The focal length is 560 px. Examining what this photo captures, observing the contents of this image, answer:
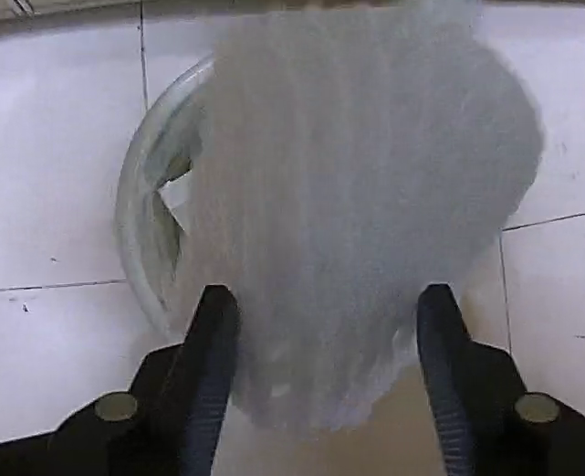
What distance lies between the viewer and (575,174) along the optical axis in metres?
0.453

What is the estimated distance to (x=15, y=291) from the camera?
1.278ft

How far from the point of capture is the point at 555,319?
0.457 meters

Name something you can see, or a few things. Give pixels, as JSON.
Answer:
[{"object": "white foam net sleeve", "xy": [357, 202]}, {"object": "round bin", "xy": [147, 195]}]

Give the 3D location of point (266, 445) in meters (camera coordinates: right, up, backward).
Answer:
(-0.022, -0.164, -0.422)

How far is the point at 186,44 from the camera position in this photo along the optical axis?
0.397 meters

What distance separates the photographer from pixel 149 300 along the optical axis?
0.388 metres

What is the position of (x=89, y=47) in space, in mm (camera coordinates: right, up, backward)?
(-154, 138, -382)

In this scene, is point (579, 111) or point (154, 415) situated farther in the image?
point (579, 111)

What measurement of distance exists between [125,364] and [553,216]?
37.2 cm

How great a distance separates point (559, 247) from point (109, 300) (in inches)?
14.72

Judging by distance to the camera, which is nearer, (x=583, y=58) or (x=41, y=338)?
(x=41, y=338)

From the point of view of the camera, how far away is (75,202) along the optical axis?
1.278 feet

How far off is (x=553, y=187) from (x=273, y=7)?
0.925 feet

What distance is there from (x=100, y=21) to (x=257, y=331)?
1.088 ft

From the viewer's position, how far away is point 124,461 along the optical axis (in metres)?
0.075

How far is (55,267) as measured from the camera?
392 mm

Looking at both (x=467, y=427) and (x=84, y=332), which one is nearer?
(x=467, y=427)
